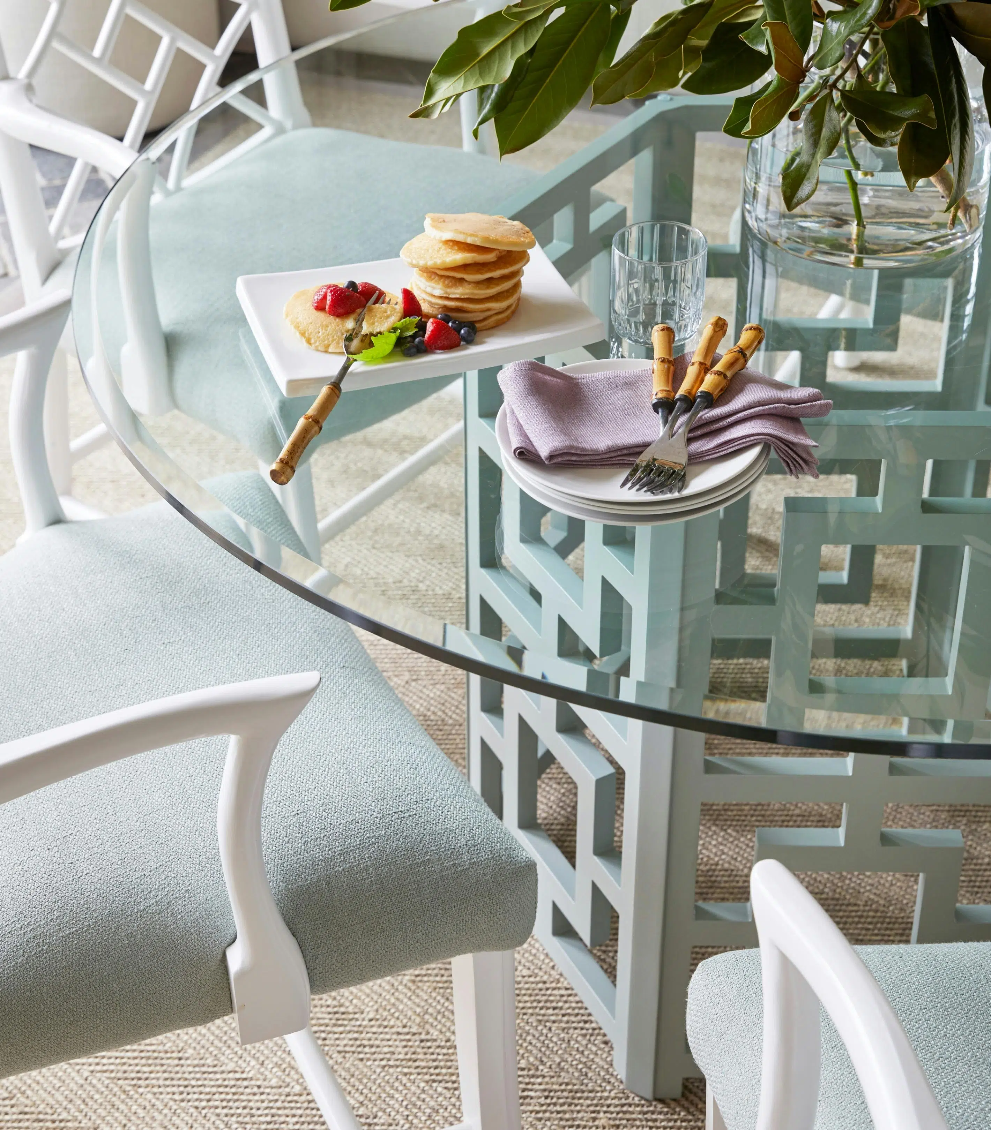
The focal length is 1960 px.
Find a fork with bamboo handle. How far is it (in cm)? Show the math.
Location: (319, 408)
Opposite edges: (278, 483), (380, 291)
Span in pixels = √((380 − 278)² + (483 − 291)²) = 217 px
Physical span ≈ 15.6 cm
Distance = focal length × physical span ÷ span in pixels = 1960 × 15.6 ÷ 217 = 140.9 cm
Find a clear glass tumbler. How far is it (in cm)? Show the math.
Location: (655, 284)
Opposite edges: (638, 355), (671, 220)
Span in pixels = √((671 − 638)² + (355 − 220)²) = 139 px
Physical span ≈ 10.9 cm
Distance = focal length × physical span ÷ span in pixels = 1960 × 10.9 ÷ 139 = 153.7 cm
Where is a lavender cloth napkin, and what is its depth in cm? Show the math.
Location: (633, 422)
Opposite edges: (506, 410), (825, 415)
Span in pixels = √((825 − 506)² + (415 − 410)²) = 319 px
Physical span ≈ 22.2 cm
Distance = focal length × physical span ÷ span in pixels = 1960 × 22.2 ÷ 319 = 136.4 cm
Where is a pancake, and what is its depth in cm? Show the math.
Location: (338, 326)
Opposite edges: (287, 321), (401, 316)
Span in pixels = √((401 − 287)² + (321 − 316)²) = 114 px
Physical span ≈ 8.7 cm
Distance = focal length × physical span ÷ span in pixels = 1960 × 8.7 ÷ 114 = 149.6 cm
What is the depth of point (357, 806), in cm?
137.3
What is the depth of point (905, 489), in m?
1.367
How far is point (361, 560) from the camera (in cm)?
133.2
